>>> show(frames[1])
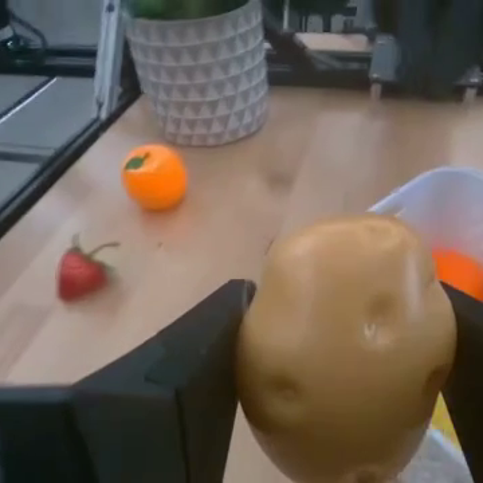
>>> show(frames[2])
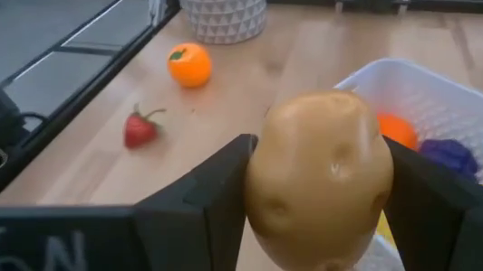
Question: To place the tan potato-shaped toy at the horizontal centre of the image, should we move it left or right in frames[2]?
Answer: left

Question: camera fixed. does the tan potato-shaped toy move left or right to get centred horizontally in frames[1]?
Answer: left

